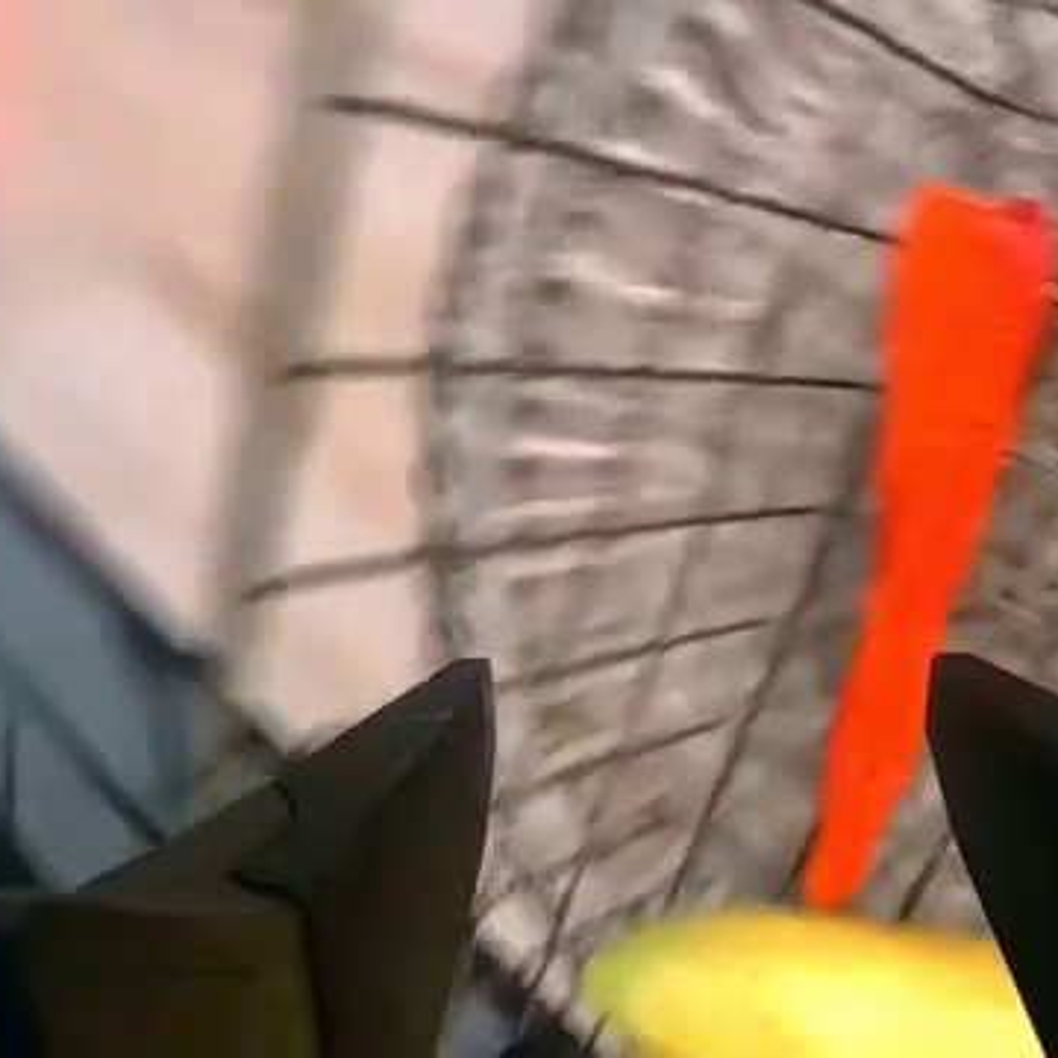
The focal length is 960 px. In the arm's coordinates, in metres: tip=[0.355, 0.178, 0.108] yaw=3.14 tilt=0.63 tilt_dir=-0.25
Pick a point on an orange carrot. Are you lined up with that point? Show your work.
Orange carrot: pixel (927, 515)
Where the gripper would land if lowered straight down: (979, 535)
Error right in the picture ≈ -0.009 m
Error up in the picture ≈ 0.004 m
Picture right, in the arm's axes = (cos(yaw), sin(yaw)) = (cos(3.14), sin(3.14)) = (-1.000, 0.002)
Picture up, in the arm's axes = (-sin(yaw), cos(yaw)) = (-0.002, -1.000)
Move = error right × picture right + error up × picture up = -0.009 × (-1.000, 0.002) + 0.004 × (-0.002, -1.000) = (0.009, -0.004) m
New position = tip + move = (0.355, 0.178) + (0.009, -0.004) = (0.364, 0.174) m
Length of the move = √(0.009² + (-0.004)²) = 0.010 m
Lined up (within 0.02 m)? 0.010 < 0.02, so yes
